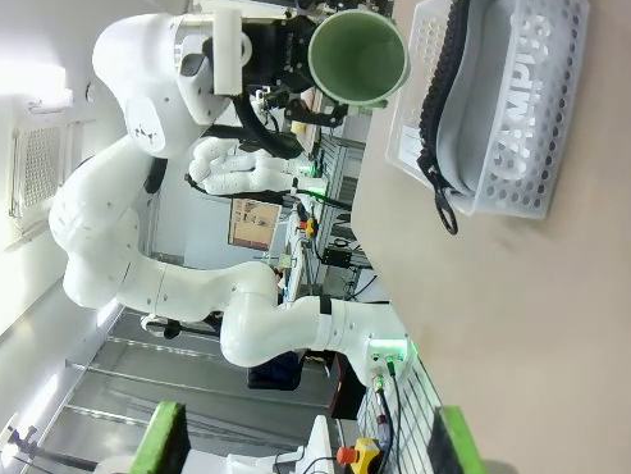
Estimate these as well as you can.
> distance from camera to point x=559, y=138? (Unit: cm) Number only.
35.7
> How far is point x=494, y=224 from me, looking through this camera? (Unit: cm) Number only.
51.5
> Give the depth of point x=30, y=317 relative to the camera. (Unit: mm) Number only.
2854
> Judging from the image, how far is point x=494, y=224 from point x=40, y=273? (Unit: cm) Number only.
330.0
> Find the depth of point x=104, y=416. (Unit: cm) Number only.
305.6
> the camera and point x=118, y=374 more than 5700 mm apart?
Nope.
